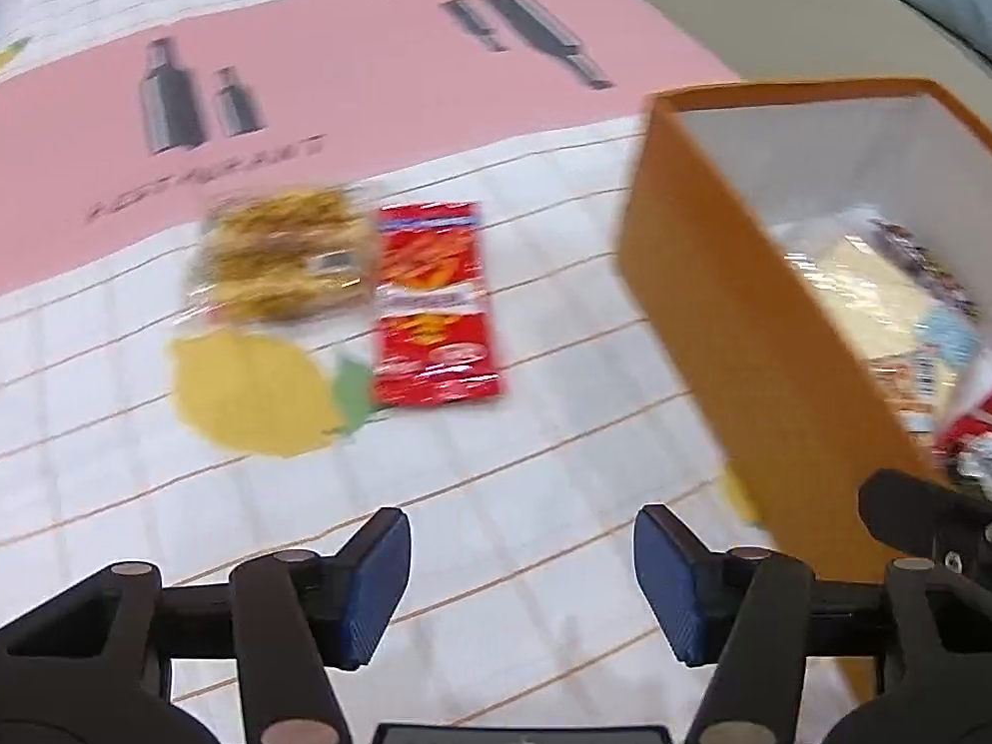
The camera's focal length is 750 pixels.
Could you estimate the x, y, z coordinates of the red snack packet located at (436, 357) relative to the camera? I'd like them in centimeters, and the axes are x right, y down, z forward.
(-4.1, 0.4, 36.0)
